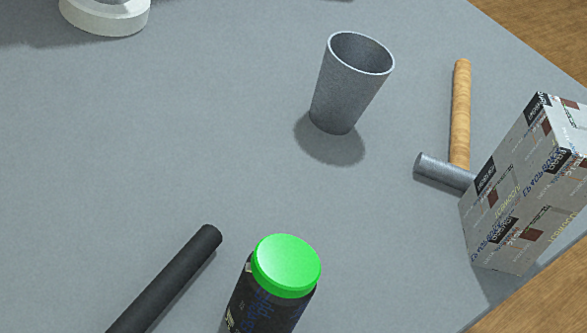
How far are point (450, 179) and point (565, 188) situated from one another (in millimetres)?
173

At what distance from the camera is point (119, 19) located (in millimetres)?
822

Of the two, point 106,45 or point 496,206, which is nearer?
point 496,206

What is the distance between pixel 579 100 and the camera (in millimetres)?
1105

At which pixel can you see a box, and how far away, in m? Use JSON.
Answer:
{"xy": [535, 184], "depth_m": 0.664}

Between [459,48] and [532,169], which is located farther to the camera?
[459,48]

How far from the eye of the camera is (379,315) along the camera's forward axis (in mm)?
658

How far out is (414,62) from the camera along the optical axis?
1.029 m

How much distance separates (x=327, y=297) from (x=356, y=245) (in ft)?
0.275

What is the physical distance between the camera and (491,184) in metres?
0.747

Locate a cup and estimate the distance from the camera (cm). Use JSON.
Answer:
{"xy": [347, 83], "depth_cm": 77.5}

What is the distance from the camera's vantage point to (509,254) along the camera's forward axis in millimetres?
735

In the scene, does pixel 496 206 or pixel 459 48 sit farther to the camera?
pixel 459 48

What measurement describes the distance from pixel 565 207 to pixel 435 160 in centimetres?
17.7

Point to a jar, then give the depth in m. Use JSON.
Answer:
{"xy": [272, 291], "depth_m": 0.529}

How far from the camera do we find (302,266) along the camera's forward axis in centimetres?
54.4

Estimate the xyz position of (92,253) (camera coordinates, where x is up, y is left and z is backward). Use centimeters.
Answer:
(-7.9, 18.4, -60.3)

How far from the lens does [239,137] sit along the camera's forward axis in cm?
78.0

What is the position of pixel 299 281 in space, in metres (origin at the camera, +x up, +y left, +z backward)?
(-0.091, -0.005, -0.532)

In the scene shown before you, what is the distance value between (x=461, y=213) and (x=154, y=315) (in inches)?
15.94

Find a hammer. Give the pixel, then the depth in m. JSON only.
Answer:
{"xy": [459, 137], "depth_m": 0.878}
